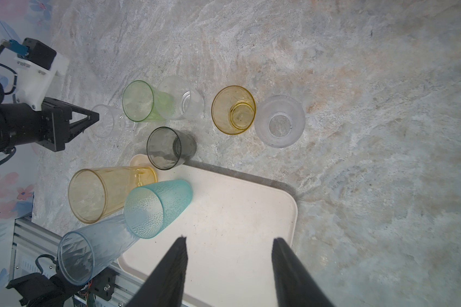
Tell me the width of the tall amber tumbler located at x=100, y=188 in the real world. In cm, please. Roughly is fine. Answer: 7 cm
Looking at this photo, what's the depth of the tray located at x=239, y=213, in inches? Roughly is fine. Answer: 15 in
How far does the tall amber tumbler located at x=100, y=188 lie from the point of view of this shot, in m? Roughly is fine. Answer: 0.30 m
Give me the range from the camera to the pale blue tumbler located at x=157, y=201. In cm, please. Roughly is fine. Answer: 29 cm
